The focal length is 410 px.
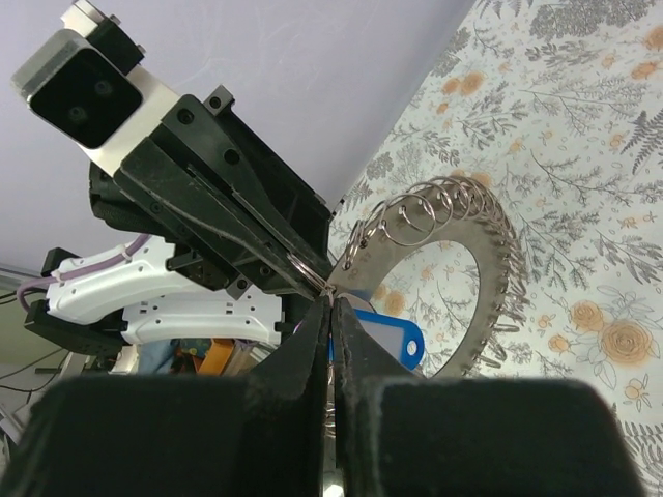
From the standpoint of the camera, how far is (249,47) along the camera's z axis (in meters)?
0.638

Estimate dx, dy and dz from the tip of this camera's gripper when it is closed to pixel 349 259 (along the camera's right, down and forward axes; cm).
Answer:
(0.6, -1.6, 0.6)

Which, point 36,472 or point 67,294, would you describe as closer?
point 36,472

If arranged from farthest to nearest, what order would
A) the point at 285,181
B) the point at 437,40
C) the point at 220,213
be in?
the point at 437,40, the point at 285,181, the point at 220,213

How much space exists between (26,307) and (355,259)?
45.7 cm

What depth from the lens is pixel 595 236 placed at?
411 millimetres

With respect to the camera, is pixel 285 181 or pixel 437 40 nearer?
pixel 285 181

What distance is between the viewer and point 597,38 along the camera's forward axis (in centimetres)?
47.8

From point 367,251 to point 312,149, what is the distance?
647 mm

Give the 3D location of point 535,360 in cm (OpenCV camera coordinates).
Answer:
(20.7, 11.2, 41.8)

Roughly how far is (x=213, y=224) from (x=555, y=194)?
0.414 metres

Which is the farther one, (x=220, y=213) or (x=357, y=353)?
(x=220, y=213)

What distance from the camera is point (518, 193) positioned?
0.494 m

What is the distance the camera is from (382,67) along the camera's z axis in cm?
73.7

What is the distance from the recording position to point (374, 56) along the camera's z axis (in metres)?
0.720

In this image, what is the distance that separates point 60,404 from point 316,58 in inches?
29.06

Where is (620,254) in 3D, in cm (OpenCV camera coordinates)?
(27.7, 0.1, 38.9)

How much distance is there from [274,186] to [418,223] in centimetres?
9.4

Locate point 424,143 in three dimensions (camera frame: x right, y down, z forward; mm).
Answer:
(144, -177, 653)

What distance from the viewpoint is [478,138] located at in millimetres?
571

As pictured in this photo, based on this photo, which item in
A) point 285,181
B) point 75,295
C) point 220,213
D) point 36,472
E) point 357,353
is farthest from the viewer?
point 75,295

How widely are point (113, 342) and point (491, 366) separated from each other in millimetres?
437

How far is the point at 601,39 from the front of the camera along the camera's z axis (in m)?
0.475

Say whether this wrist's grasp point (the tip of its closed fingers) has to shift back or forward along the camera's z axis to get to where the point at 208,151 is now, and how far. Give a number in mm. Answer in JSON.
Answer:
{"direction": "forward", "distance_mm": 48}

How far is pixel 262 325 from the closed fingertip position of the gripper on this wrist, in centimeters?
37.6

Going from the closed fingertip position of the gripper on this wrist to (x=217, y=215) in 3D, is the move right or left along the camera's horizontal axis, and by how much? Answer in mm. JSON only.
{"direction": "left", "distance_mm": 54}

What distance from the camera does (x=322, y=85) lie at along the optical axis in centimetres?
71.3
